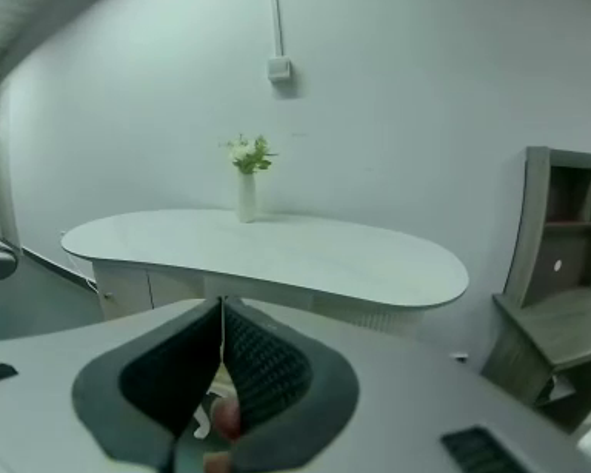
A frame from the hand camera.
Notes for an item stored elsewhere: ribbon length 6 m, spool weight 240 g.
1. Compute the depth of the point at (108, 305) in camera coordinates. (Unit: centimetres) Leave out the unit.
60.0
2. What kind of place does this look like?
It looks like an indoor room with pale walls and furniture, possibly an office.
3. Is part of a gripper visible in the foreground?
Yes, a black one.
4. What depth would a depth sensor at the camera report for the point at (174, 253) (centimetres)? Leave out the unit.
55.8
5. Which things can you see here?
Flowers in a vase, white tables, wooden furniture, a wall-mounted box, and a black gripper.
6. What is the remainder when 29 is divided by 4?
The remainder is 1, since 4 times 7 is 28.
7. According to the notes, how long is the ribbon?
The notes give the ribbon's length as 6 m.
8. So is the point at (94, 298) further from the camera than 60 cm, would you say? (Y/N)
Y
